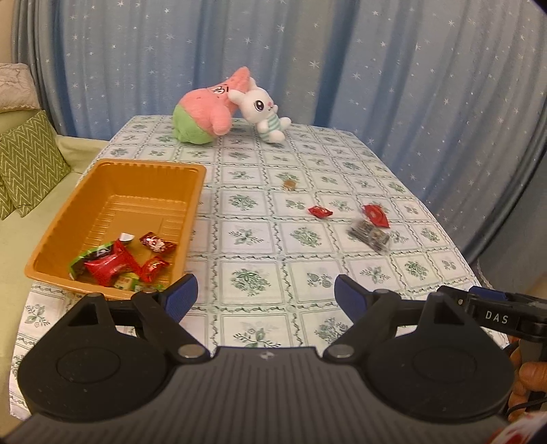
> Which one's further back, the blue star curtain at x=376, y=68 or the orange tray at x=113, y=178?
Probably the blue star curtain.
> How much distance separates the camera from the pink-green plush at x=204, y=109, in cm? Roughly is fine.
Depth: 56 centimetres.
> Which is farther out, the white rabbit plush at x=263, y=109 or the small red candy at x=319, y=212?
The white rabbit plush is deeper.
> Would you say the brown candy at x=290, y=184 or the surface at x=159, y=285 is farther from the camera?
It would be the brown candy at x=290, y=184.
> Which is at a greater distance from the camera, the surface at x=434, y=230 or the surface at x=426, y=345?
I'd go with the surface at x=434, y=230.
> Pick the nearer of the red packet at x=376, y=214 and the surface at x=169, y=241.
The closer one is the surface at x=169, y=241.
